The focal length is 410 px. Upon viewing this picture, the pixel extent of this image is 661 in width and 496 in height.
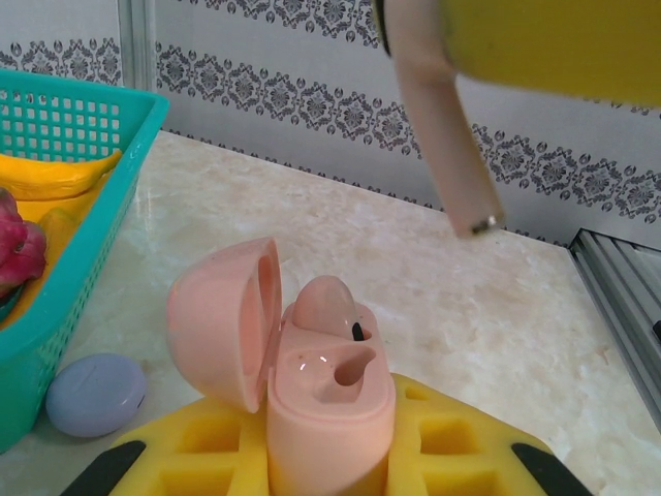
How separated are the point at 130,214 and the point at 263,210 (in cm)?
13.9

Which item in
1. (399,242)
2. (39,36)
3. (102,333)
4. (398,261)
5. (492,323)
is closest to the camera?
(102,333)

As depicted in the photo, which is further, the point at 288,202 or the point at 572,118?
the point at 572,118

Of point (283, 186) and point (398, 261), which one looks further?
point (283, 186)

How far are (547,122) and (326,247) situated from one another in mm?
363

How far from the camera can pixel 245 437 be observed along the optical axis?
63 millimetres

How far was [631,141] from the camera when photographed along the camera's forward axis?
0.527 metres

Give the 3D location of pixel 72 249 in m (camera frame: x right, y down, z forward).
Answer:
(-0.113, -0.001, 0.182)

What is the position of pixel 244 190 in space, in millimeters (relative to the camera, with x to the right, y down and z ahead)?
(-96, -74, 495)

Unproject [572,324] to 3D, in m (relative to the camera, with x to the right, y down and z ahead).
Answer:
(0.241, 0.071, 0.390)

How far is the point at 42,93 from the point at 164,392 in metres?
0.315

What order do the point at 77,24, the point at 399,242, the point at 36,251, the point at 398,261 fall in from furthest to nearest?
the point at 77,24 > the point at 399,242 > the point at 398,261 > the point at 36,251

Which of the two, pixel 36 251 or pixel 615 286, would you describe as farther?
pixel 615 286

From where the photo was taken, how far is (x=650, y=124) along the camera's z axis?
0.512m

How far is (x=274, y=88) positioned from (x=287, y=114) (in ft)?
0.139

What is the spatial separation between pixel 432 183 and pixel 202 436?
60.4cm

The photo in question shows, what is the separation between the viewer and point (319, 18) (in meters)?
0.556

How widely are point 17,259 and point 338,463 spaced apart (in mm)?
265

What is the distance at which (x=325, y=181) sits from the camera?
566mm

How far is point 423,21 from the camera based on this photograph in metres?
0.038

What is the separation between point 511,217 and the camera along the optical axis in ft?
2.023

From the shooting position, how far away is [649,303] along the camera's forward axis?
1.487ft

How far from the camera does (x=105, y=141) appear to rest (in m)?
0.403
